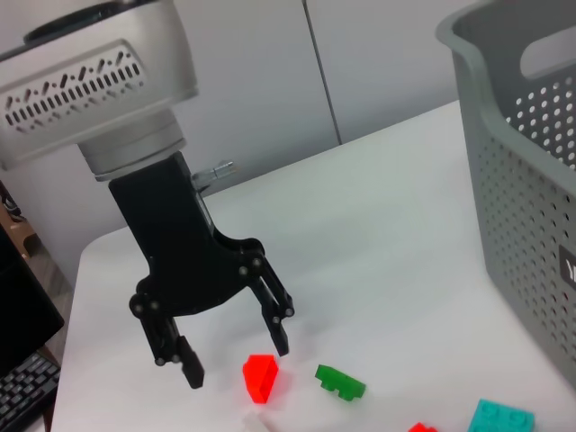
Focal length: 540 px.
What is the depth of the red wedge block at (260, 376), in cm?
37.8
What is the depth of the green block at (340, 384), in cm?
37.1
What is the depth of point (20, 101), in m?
0.249
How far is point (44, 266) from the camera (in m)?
2.155
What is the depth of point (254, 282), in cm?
34.3
